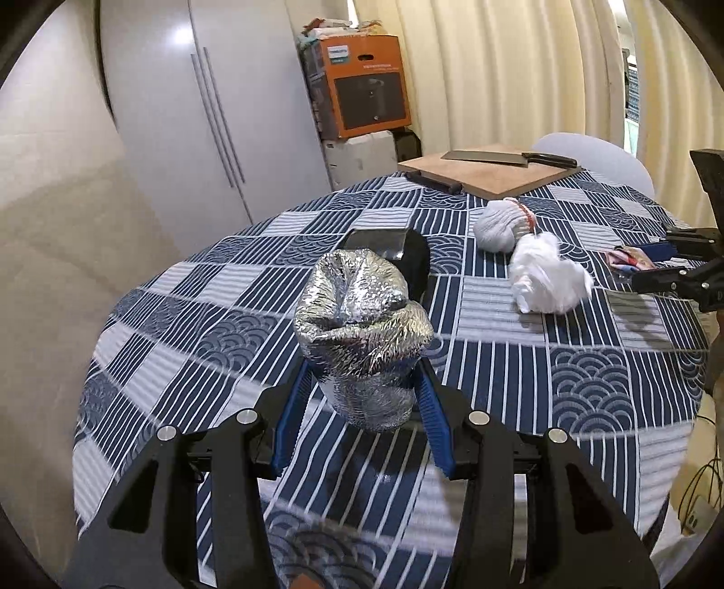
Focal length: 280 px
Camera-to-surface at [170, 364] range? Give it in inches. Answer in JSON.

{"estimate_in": 8.8}

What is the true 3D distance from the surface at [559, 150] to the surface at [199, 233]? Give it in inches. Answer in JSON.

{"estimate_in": 61.6}

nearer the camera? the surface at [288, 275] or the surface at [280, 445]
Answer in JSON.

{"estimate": "surface at [280, 445]"}

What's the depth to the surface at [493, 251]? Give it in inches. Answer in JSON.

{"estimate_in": 9.8}

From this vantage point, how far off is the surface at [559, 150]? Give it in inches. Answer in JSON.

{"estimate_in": 20.7}

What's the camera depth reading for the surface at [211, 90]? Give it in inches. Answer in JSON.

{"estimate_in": 36.3}

